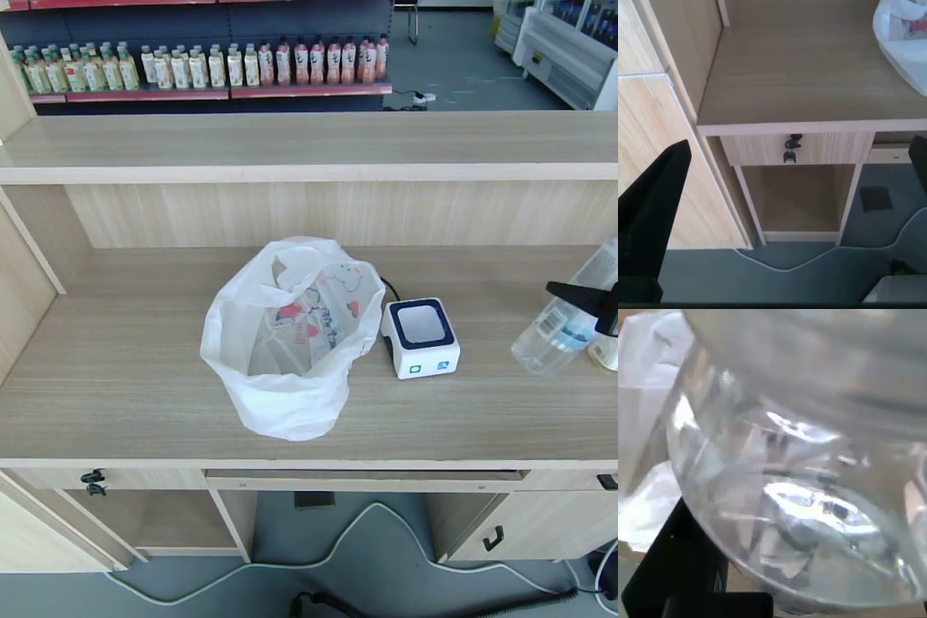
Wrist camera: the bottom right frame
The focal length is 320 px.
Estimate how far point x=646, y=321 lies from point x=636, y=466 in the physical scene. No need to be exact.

It's about 8 inches.

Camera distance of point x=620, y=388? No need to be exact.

That's 19 inches.

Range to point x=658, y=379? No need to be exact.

The camera is 20 inches from point x=658, y=379.

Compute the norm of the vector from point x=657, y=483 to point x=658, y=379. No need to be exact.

Best guess: 9 inches.

